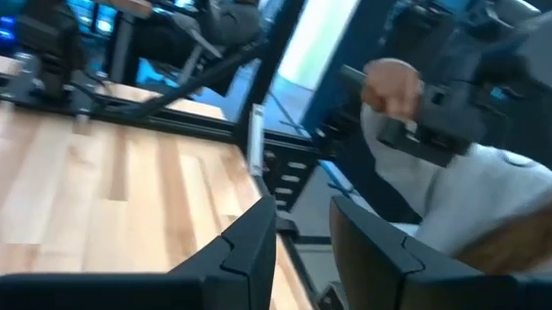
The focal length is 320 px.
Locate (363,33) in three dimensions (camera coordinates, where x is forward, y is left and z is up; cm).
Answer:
(269.9, -74.7, 103.4)

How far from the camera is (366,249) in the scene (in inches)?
2.95

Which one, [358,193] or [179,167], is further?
[358,193]

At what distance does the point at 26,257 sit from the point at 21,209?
73 mm

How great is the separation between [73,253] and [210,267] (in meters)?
0.37

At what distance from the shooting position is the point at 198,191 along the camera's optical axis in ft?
1.74

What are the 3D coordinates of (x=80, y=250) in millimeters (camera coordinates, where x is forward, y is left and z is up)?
(357, 222, -109)

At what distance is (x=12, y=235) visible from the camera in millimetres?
340

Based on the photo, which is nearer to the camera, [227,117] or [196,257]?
[196,257]

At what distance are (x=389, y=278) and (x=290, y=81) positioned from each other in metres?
3.94

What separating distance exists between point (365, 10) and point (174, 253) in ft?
9.19

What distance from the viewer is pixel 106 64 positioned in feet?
6.29

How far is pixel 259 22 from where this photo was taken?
6.057ft

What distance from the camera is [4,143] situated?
0.45m

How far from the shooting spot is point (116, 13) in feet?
5.70

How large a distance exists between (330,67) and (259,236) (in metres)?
3.09

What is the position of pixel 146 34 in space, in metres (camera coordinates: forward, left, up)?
(1.928, 0.791, 0.734)

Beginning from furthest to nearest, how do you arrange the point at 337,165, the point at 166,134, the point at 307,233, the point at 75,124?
the point at 337,165
the point at 307,233
the point at 166,134
the point at 75,124

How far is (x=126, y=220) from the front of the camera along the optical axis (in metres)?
0.42

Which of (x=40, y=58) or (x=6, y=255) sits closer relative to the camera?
(x=6, y=255)

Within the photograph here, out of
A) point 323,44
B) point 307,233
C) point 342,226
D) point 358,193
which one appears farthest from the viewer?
point 323,44

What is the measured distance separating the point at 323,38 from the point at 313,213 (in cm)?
219.7

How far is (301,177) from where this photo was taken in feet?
2.75
